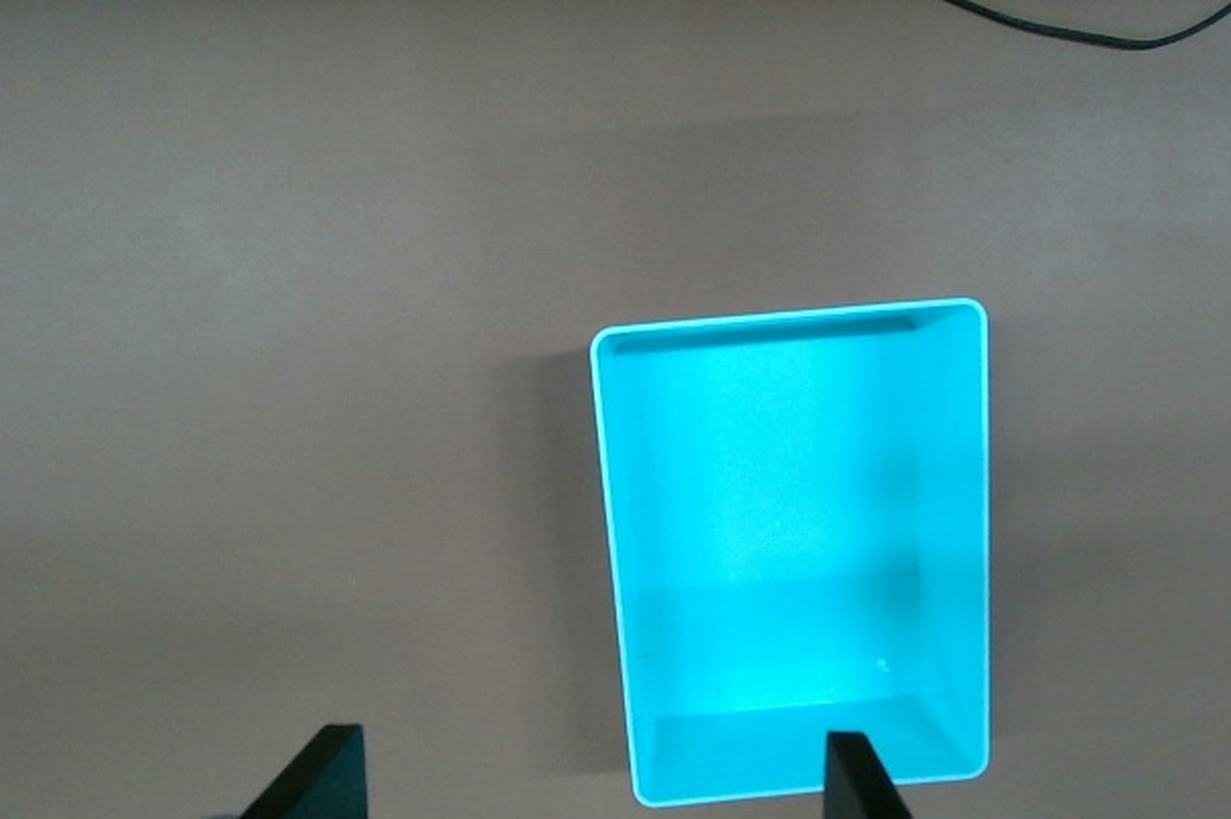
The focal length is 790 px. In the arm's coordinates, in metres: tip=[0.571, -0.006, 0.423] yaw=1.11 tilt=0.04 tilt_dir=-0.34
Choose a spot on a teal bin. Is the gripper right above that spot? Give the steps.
Teal bin: at (795, 457)
Going straight down, the gripper lands at: (631, 452)
Gap right in the picture: about 0.123 m
Gap up in the picture: about -0.006 m
Picture right, in the arm's axes = (cos(yaw), sin(yaw)) = (cos(1.11), sin(1.11)) = (0.445, 0.896)
Picture up, in the arm's axes = (-sin(yaw), cos(yaw)) = (-0.896, 0.445)
Move = gap right * picture right + gap up * picture up = 0.123 * (0.445, 0.896) + (-0.006) * (-0.896, 0.445) = (0.060, 0.108) m
Goal = tip + move = (0.571, -0.006) + (0.060, 0.108) = (0.631, 0.102) m
Length of the move = sqrt(0.060^2 + 0.108^2) = 0.124 m
Lined up (within 0.02 m)? 0.124 >= 0.02, so no
